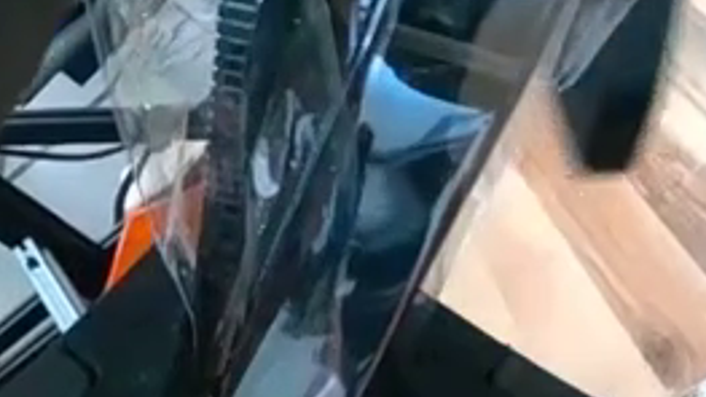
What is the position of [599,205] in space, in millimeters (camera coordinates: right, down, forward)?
(127, 2, 500)

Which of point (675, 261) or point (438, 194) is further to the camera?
point (675, 261)

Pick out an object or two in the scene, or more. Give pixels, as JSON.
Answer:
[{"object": "clear-wrapped toiletry packet", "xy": [347, 14]}]

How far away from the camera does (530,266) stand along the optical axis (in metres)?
0.50

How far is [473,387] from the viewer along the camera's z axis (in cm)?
7.3

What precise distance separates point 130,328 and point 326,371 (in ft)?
0.06

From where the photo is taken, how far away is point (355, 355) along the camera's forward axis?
0.275 feet

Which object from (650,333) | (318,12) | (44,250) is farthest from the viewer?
(44,250)

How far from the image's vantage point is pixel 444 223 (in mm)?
72

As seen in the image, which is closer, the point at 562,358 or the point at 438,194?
the point at 438,194

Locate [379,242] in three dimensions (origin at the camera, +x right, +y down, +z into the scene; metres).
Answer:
(0.002, 0.003, 0.073)

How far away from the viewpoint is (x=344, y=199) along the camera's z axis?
72mm

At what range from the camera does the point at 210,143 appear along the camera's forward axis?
7.2cm

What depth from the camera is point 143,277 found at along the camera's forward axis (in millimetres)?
90

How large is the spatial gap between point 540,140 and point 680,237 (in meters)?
0.11

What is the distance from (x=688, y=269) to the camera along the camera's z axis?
0.45 meters

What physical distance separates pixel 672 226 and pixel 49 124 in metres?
0.41
